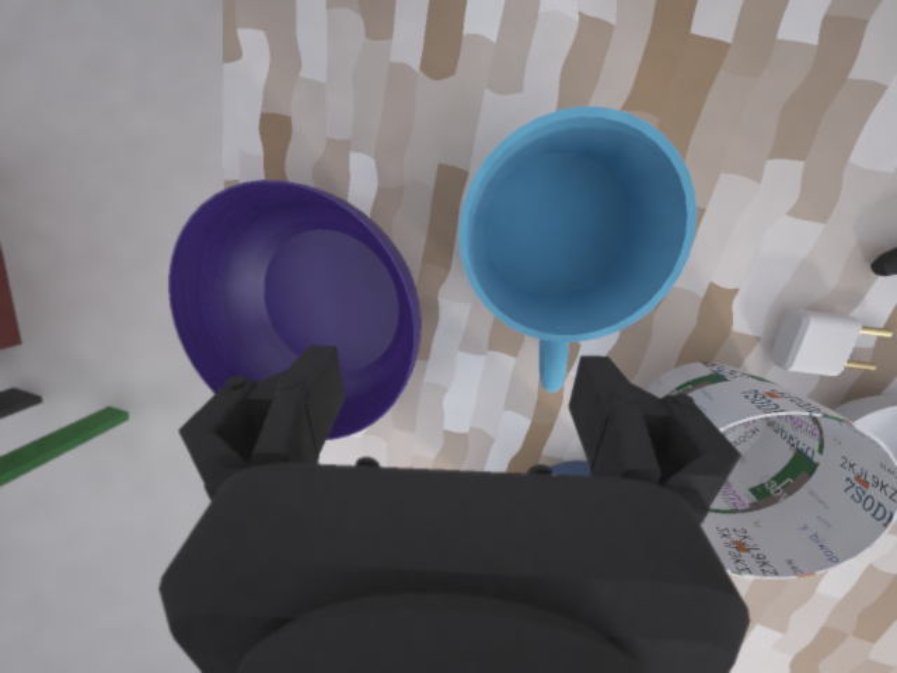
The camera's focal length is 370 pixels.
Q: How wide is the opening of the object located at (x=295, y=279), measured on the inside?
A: approx. 14 centimeters
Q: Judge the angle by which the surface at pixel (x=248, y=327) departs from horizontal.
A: approx. 48°
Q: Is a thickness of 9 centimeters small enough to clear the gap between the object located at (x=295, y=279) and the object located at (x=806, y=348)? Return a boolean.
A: true
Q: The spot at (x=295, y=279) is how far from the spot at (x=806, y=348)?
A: approx. 30 centimeters
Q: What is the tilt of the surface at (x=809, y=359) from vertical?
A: approx. 89°
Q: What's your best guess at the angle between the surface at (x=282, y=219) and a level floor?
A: approx. 47°
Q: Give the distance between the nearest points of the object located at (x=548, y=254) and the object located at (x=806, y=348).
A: approx. 9 centimeters
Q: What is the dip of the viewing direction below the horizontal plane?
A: approx. 69°
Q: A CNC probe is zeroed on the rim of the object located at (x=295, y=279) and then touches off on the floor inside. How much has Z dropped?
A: approx. 5 centimeters
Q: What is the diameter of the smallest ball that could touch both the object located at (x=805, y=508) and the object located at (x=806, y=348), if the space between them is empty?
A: approx. 1 centimeter
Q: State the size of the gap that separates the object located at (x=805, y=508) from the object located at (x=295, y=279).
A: approx. 13 centimeters
